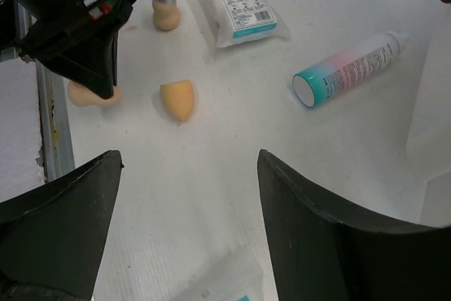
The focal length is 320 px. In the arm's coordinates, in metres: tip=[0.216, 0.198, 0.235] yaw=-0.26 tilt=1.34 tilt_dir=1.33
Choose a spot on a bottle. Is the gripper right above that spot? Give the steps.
Bottle: pixel (347, 68)
Going straight down, the gripper lands at: (204, 227)
Offset right in the picture ≈ 0.164 m
Offset up in the picture ≈ 0.169 m
Picture right, in the arm's axes = (cos(yaw), sin(yaw)) = (cos(-0.26), sin(-0.26)) = (0.966, -0.257)
Picture up, in the arm's axes = (-sin(yaw), cos(yaw)) = (0.257, 0.966)
Move = offset right · picture right + offset up · picture up = 0.164 · (0.966, -0.257) + 0.169 · (0.257, 0.966) = (0.202, 0.121) m
New position = tip + move = (0.216, 0.198) + (0.202, 0.121) = (0.418, 0.319) m
Length of the move = √(0.202² + 0.121²) = 0.235 m
Lined up (within 0.02 m)? 0.235 ≥ 0.02, so no
